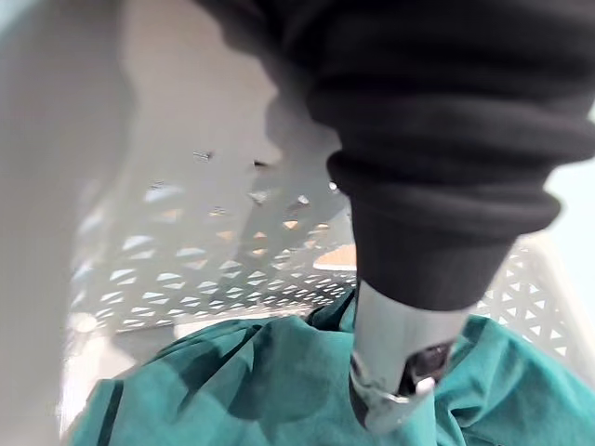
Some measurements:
Of the spot at (x=370, y=345) and the spot at (x=168, y=19), is the latter farther from the camera? Reply YES or NO.
Answer: NO
What is the distance between the camera and the spot at (x=418, y=305)? Use a full sentence.
Answer: The spot at (x=418, y=305) lies at roughly 6.3 centimetres from the camera.
depth of the spot at (x=85, y=308) relative to the spot at (x=134, y=180), how much more
Use a full sentence.
Answer: The front-to-back separation from the spot at (x=134, y=180) back to the spot at (x=85, y=308) is 5.4 centimetres.
Please tell me the depth of the spot at (x=282, y=334) as seen from the camera. Use a full sentence.
Answer: The estimated depth of the spot at (x=282, y=334) from the camera is 14.3 centimetres.
Checking: how far is the spot at (x=99, y=228) from my camera right now? Use a full sentence.
Answer: The spot at (x=99, y=228) lies at roughly 8.1 centimetres from the camera.
If you measured straight from the spot at (x=99, y=228) to the spot at (x=282, y=334) with a ruler, what would you get? Use a full sentence.
Answer: distance from the spot at (x=99, y=228) to the spot at (x=282, y=334) is roughly 9.4 centimetres
